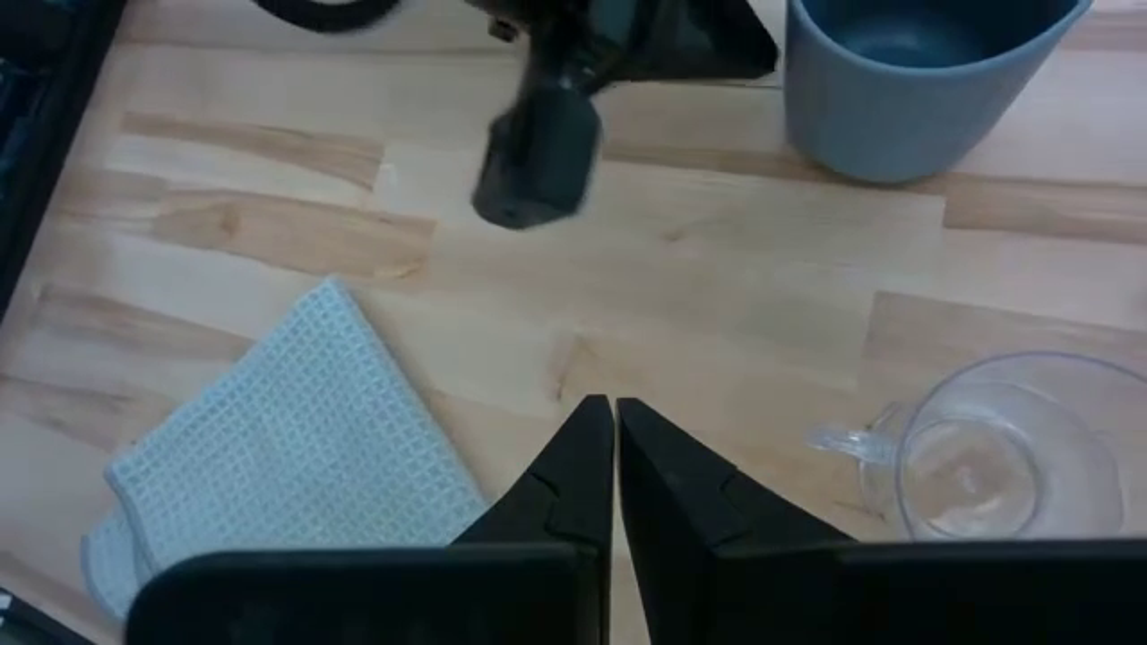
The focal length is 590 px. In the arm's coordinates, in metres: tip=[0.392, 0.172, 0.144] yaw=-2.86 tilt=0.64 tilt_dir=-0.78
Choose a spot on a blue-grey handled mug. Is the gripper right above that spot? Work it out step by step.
Blue-grey handled mug: at (873, 77)
Where the gripper would land: (717, 426)
Offset right in the picture ≈ 0.060 m
Offset up in the picture ≈ 0.100 m
Picture right, in the arm's axes = (cos(yaw), sin(yaw)) = (cos(-2.86), sin(-2.86)) = (-0.961, -0.278)
Picture up, in the arm's axes = (-sin(yaw), cos(yaw)) = (0.278, -0.961)
Move = offset right · picture right + offset up · picture up = 0.060 · (-0.961, -0.278) + 0.100 · (0.278, -0.961) = (-0.030, -0.113) m
Target = tip + move = (0.392, 0.172) + (-0.030, -0.113) = (0.362, 0.059) m
Distance to move = √((-0.030)² + (-0.113)²) = 0.117 m
Lined up (within 0.02 m)? 0.117 ≥ 0.02, so no
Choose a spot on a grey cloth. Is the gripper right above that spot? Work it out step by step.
Grey cloth: at (305, 459)
Where the gripper would land: (717, 426)
Offset right in the picture ≈ -0.198 m
Offset up in the picture ≈ -0.016 m
Picture right, in the arm's axes = (cos(yaw), sin(yaw)) = (cos(-2.86), sin(-2.86)) = (-0.961, -0.278)
Picture up, in the arm's axes = (-sin(yaw), cos(yaw)) = (0.278, -0.961)
Move = offset right · picture right + offset up · picture up = -0.198 · (-0.961, -0.278) + (-0.016) · (0.278, -0.961) = (0.186, 0.070) m
Target = tip + move = (0.392, 0.172) + (0.186, 0.070) = (0.578, 0.242) m
Distance to move = √(0.186² + 0.070²) = 0.199 m
Lined up (within 0.02 m)? 0.199 ≥ 0.02, so no
